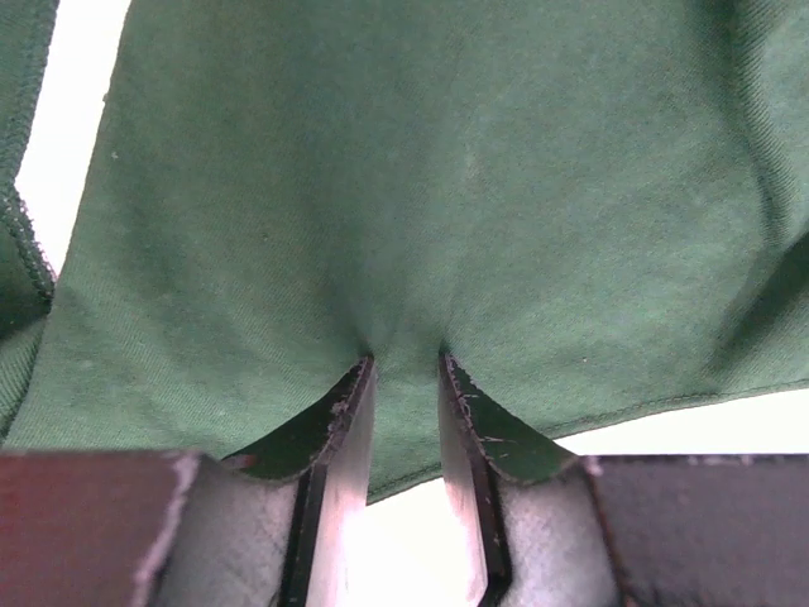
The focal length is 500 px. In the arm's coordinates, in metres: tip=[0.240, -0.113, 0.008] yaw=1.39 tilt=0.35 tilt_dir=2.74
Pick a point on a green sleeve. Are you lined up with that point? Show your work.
Green sleeve: at (417, 190)
Going straight down, the gripper lands at: (402, 366)
Error right in the image ≈ 0.004 m
Error up in the image ≈ 0.055 m
Image right, in the arm's axes = (cos(yaw), sin(yaw)) = (cos(1.39), sin(1.39)) = (0.180, 0.984)
Image up, in the arm's axes = (-sin(yaw), cos(yaw)) = (-0.984, 0.180)
Move = error right × image right + error up × image up = 0.004 × (0.180, 0.984) + 0.055 × (-0.984, 0.180) = (-0.053, 0.014) m
New position = tip + move = (0.240, -0.113) + (-0.053, 0.014) = (0.187, -0.099) m
Length of the move = √((-0.053)² + 0.014²) = 0.055 m
Lined up (within 0.02 m)? 0.055 ≥ 0.02, so no
